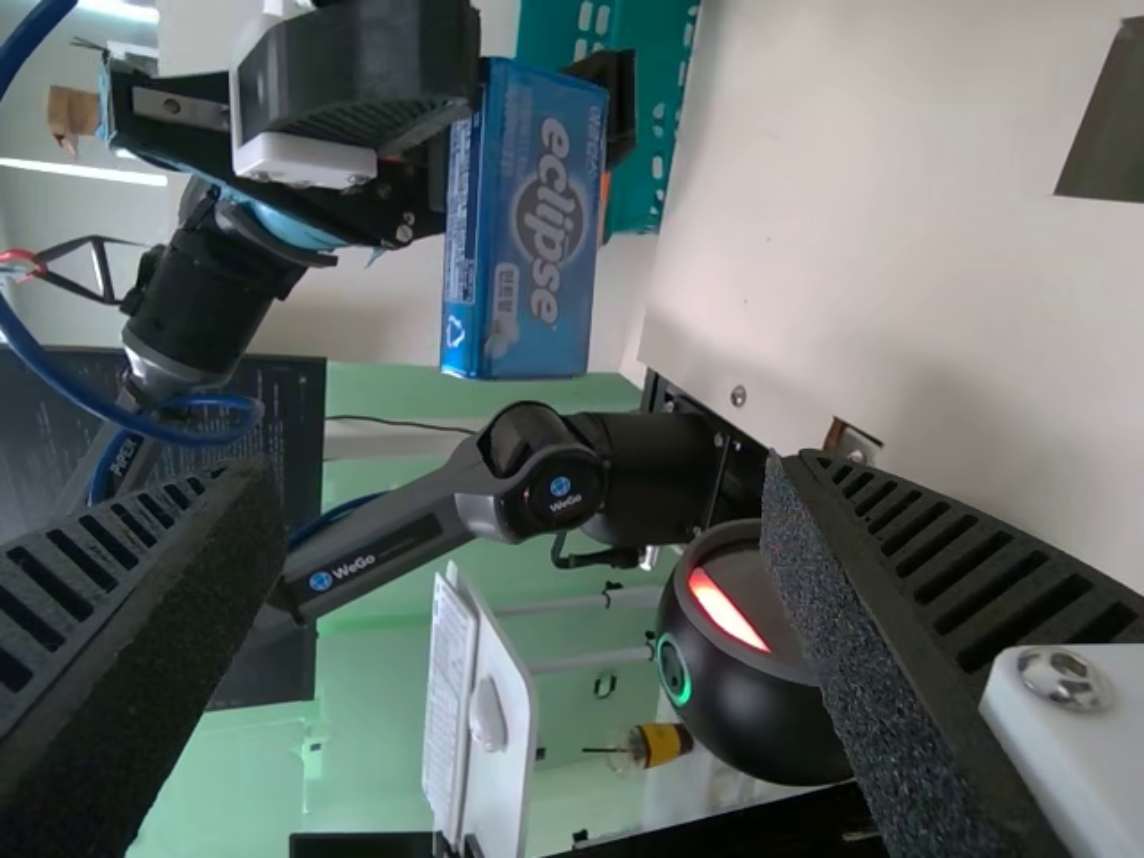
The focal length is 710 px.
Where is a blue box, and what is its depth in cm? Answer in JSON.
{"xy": [526, 156], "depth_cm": 16.7}
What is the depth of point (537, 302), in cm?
17.7
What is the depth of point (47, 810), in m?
0.060
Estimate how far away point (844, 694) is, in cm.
8.6
